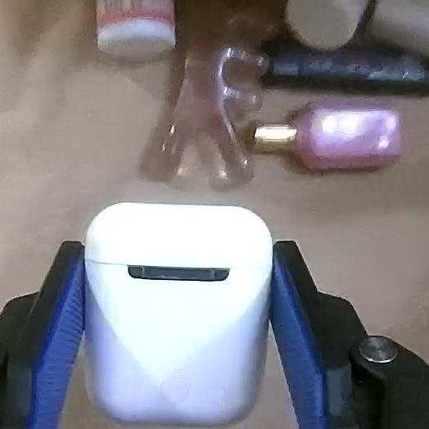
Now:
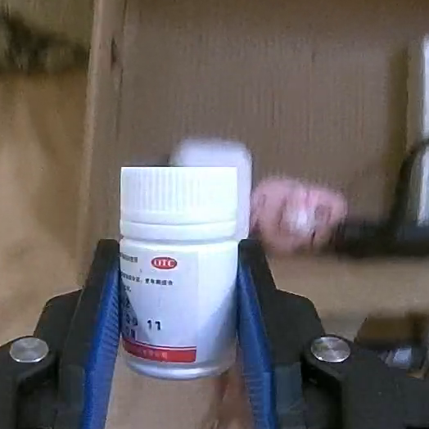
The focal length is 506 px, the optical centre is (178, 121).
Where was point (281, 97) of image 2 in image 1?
out of view
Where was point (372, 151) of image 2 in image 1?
out of view
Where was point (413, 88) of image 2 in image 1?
out of view
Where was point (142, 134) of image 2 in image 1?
out of view
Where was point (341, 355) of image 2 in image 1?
on the gripper
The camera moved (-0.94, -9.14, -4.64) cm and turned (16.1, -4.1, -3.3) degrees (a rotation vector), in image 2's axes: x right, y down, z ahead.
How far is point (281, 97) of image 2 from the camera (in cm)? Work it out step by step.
Match in image 1: out of view, so can't triangulate
Depth ~ 26.9 cm
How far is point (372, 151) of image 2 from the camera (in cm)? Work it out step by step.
Match in image 1: out of view, so can't triangulate
Depth ~ 27.0 cm
